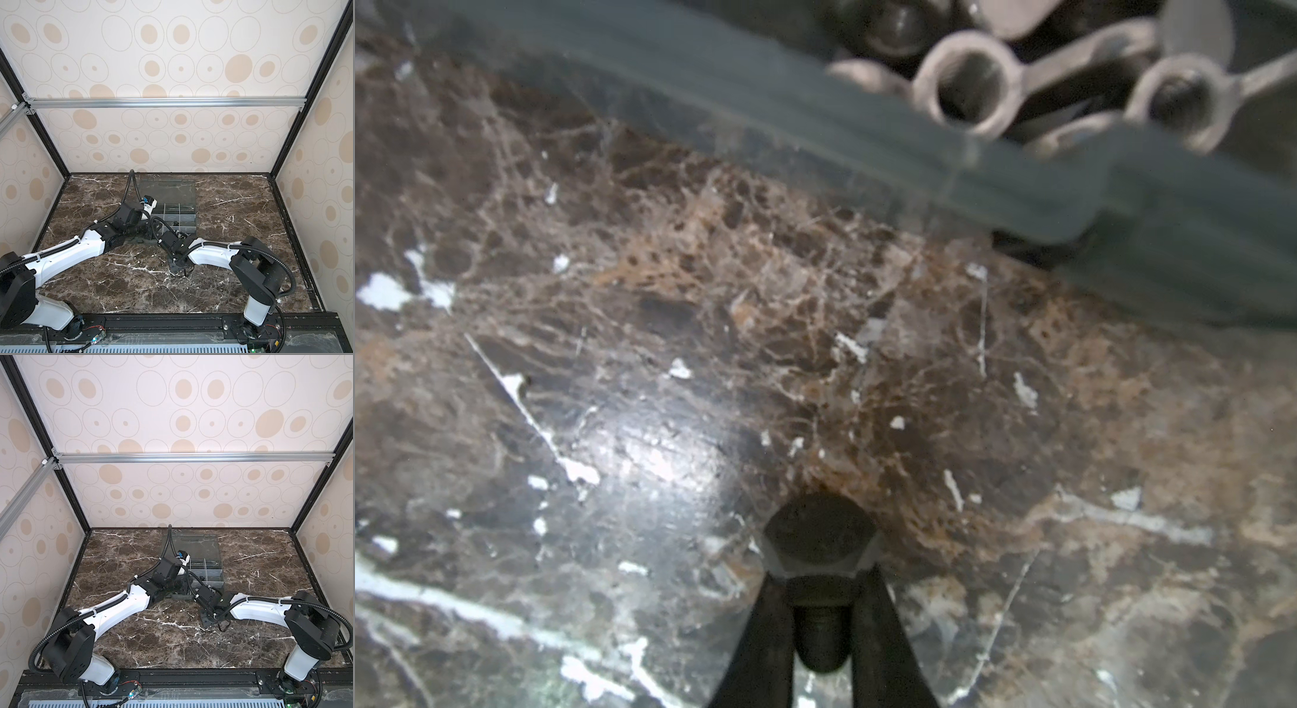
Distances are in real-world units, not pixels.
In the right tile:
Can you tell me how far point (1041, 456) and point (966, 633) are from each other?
0.046m

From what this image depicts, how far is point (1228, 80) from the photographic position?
6.4cm

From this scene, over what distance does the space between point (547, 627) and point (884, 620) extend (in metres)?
0.089

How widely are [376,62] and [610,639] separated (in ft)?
0.431

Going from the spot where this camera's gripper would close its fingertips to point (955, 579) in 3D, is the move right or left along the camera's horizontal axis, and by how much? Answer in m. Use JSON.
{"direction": "right", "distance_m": 0.033}

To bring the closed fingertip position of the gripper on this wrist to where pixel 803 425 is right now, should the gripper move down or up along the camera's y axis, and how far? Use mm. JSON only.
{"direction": "up", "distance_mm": 34}

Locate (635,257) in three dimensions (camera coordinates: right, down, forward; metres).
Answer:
(-0.042, -0.020, 0.087)

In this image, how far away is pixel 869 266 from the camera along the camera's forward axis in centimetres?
8.8

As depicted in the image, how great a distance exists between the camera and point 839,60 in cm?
8.0

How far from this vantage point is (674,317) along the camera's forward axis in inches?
3.52

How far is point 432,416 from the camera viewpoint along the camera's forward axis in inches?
3.65

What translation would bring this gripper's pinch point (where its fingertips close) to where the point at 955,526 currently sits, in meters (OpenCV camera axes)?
(0.032, -0.011, 0.002)

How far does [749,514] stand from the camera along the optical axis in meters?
0.096

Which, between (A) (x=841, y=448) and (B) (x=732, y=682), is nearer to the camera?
(B) (x=732, y=682)

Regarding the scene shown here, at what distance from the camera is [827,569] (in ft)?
0.250

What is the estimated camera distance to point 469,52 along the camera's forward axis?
3.10 inches

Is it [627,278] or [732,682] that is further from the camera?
[627,278]

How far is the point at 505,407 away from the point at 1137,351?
0.146 metres

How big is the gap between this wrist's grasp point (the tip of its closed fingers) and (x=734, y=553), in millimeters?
22

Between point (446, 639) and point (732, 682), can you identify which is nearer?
point (732, 682)

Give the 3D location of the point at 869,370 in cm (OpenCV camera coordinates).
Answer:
(1.0, 0.3, 9.1)

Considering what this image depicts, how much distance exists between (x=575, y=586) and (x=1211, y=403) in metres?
0.158

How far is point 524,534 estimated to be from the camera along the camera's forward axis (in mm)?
97

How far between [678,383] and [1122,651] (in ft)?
0.421

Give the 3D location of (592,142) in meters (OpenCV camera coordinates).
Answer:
(-0.050, -0.042, 0.084)
